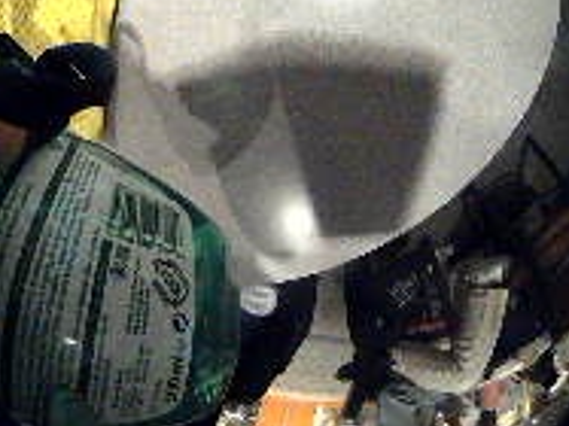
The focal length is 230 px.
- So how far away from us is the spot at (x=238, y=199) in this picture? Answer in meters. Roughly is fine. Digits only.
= 0.14
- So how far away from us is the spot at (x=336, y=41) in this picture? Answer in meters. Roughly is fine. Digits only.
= 0.07
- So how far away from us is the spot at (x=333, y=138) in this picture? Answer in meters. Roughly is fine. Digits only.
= 0.10
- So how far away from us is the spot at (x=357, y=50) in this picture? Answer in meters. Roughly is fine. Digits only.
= 0.08
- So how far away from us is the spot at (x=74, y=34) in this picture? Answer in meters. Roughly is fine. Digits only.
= 0.07
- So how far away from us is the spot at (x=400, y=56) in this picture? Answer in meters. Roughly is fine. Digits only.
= 0.07
